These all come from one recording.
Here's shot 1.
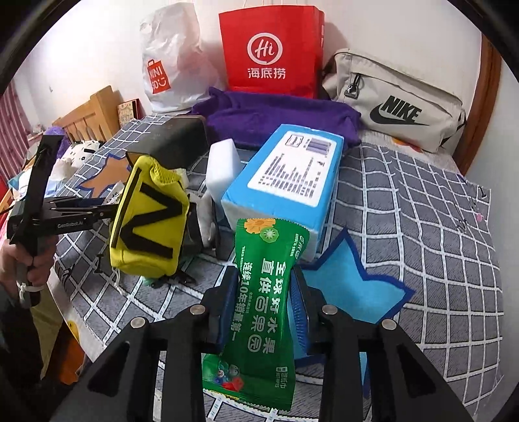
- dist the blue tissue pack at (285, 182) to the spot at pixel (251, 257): 8.6 centimetres
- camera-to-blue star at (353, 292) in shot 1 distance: 16.0 centimetres
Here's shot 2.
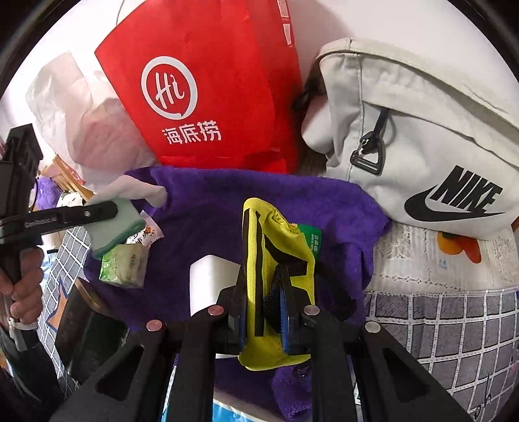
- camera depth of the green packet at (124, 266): 19.4 centimetres
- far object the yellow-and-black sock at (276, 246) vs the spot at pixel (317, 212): the spot at pixel (317, 212)
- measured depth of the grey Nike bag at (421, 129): 11.2 centimetres
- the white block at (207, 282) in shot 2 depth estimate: 13.8 centimetres
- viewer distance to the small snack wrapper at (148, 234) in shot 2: 24.1 centimetres
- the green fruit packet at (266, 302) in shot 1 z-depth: 10.2 centimetres
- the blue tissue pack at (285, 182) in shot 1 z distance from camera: 17.5 centimetres
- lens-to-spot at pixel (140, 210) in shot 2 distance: 27.8 centimetres
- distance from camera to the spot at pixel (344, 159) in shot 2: 18.1 centimetres
